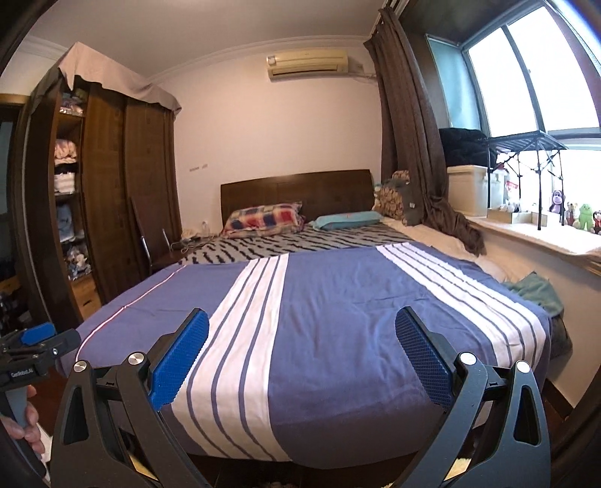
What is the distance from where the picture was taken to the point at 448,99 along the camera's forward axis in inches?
52.86

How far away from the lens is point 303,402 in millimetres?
314

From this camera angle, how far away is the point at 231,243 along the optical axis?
1.720m

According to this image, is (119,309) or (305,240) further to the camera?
(305,240)

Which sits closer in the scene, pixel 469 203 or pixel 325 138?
pixel 469 203

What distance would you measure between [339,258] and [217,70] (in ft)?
8.041

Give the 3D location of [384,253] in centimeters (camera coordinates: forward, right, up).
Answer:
(104.3, 39.5, -3.3)

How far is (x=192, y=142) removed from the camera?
211.9 centimetres

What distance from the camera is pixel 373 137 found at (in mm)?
2054

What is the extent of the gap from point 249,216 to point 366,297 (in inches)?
56.26

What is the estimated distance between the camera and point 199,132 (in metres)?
2.094

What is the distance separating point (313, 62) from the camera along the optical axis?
1716 millimetres

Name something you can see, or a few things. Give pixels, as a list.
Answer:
- window sill [544, 240]

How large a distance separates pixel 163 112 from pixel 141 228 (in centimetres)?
131.7

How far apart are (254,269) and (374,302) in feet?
1.903

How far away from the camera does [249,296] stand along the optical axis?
72.7cm

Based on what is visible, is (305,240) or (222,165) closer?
(305,240)

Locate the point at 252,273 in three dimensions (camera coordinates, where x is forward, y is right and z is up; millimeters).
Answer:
(963, -202, -112)
